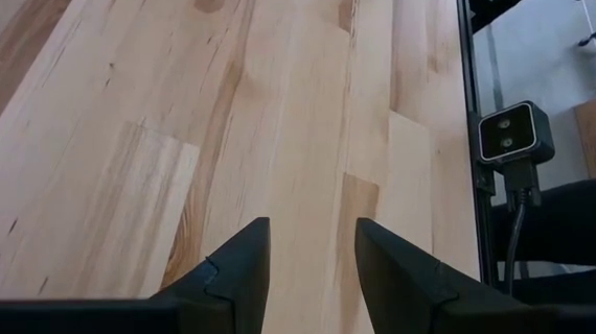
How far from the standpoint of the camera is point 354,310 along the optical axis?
20.3cm

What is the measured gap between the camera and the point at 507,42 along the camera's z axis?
2.876 meters

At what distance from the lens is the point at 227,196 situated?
18.8 cm

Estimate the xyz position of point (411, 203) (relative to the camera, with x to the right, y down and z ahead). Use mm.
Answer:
(85, 27, 256)

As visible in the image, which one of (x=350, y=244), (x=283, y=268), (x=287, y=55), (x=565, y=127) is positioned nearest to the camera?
(x=283, y=268)

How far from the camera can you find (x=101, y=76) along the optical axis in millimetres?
177

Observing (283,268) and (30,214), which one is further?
(283,268)

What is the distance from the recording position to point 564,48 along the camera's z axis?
11.132 ft

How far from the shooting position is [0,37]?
16.0cm

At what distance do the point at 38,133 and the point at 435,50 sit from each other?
33.5cm

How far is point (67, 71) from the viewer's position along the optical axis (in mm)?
169

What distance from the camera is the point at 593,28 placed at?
12.368ft

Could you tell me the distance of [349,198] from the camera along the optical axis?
0.752ft

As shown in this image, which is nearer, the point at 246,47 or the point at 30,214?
the point at 30,214

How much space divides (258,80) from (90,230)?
134 mm

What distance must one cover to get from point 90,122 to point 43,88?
0.087 feet

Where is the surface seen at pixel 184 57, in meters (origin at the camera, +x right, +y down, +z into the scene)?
(-0.069, -0.066, 0.205)

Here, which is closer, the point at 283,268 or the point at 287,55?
the point at 283,268

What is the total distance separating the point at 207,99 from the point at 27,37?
93 mm

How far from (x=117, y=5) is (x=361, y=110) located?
17.5 cm

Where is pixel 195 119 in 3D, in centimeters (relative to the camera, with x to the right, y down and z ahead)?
(-6.0, -2.7, 19.5)

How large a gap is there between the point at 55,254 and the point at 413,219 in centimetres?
22.0

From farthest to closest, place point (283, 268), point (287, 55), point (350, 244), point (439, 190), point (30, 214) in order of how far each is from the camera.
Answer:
point (439, 190) > point (287, 55) > point (350, 244) > point (283, 268) > point (30, 214)
